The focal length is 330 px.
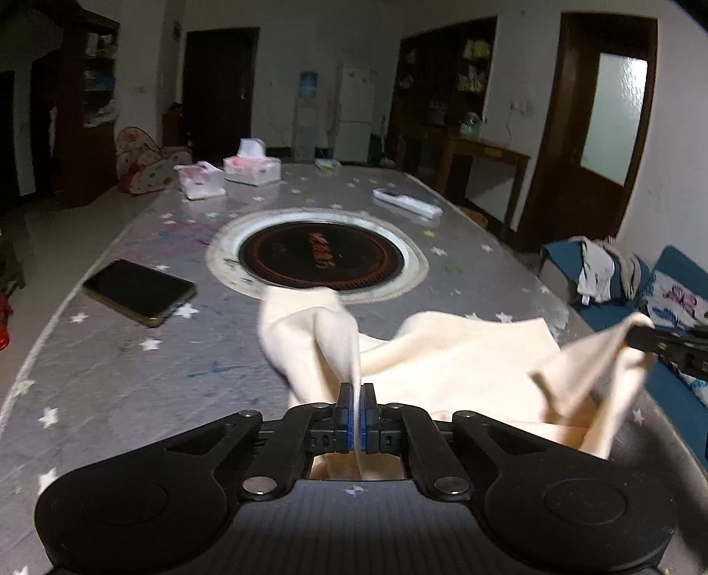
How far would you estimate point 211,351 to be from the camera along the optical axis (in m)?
0.270

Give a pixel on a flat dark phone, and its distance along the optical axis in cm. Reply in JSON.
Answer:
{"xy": [139, 292], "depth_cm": 30.9}

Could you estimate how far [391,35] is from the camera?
3535 millimetres

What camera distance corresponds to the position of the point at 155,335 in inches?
10.82

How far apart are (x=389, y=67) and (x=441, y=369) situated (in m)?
5.096

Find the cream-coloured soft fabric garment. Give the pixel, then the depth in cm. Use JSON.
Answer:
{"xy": [442, 350], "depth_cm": 28.5}

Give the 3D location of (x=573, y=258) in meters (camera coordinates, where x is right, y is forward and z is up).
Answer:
(0.810, 1.025, 0.199)

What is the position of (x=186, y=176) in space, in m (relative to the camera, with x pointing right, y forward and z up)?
(-0.368, 0.601, 0.293)

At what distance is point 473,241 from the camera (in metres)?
0.562

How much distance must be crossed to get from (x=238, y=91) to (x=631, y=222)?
15.335 feet

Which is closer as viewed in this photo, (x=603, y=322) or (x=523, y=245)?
(x=603, y=322)

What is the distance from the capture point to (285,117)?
13.141ft

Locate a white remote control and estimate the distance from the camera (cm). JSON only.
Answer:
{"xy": [407, 202], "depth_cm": 65.8}

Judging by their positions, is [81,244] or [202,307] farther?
[81,244]

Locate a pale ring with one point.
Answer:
(316, 254)

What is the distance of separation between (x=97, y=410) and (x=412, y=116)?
4.613 meters

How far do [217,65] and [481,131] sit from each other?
3600 millimetres

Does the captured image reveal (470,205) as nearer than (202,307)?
No

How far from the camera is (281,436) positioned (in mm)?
84

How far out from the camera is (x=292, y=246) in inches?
18.30

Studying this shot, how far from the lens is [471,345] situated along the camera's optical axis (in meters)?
0.292
